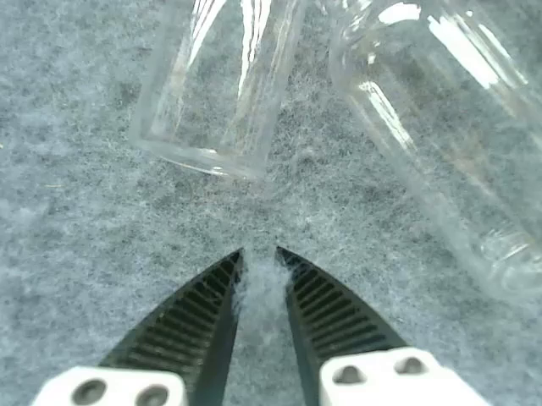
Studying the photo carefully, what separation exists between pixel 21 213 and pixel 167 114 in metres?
0.063

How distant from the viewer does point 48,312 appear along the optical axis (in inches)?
5.30

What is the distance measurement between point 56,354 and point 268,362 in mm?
74

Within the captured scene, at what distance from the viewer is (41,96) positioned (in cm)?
14.1

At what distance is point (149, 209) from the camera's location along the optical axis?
0.136m

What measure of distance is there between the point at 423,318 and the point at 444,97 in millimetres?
77

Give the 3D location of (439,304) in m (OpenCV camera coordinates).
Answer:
(0.057, 0.035, 0.130)

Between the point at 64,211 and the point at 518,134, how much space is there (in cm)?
16.2

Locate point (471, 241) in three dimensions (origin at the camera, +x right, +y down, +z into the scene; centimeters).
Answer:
(6.9, 1.4, 13.1)

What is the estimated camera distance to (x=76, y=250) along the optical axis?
0.136m

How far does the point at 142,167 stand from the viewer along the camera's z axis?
138 millimetres

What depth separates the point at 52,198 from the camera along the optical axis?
0.138 m

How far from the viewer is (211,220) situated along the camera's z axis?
135 mm

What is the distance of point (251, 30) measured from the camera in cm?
14.0

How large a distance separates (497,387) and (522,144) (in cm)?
8.3

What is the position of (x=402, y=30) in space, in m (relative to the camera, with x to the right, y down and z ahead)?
(0.047, -0.061, 0.138)

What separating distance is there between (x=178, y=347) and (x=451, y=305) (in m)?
0.093

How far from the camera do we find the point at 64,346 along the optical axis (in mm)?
133
